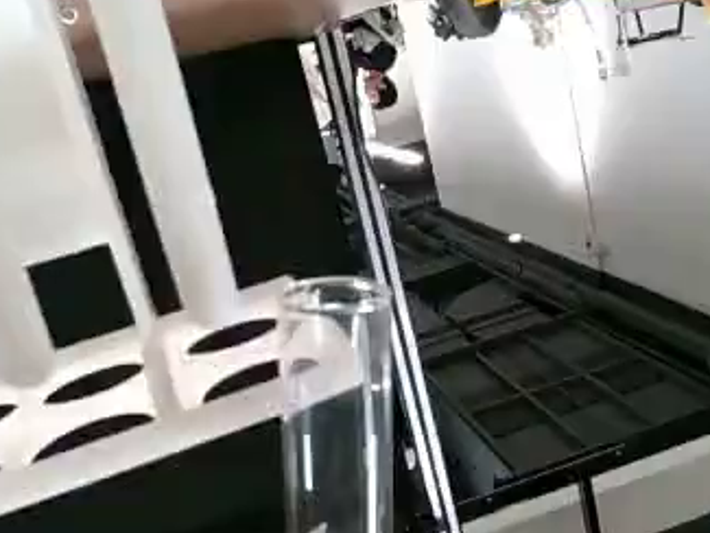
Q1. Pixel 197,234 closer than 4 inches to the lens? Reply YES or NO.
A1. NO

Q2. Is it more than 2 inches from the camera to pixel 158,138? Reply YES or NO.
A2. YES

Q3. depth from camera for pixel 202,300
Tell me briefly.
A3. It's roughly 5.1 inches from the lens.

